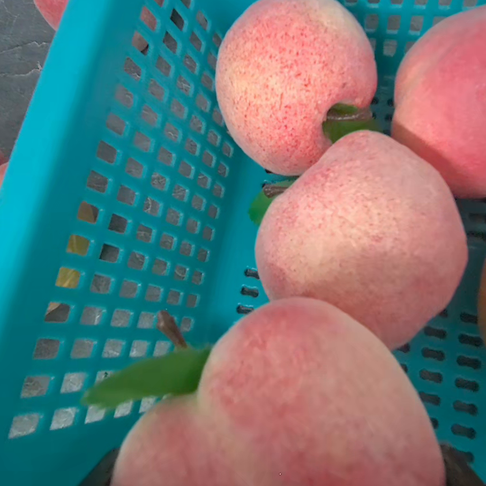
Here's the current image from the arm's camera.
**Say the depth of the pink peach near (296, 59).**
14.7 centimeters.

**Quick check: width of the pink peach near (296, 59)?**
6.7 centimeters.

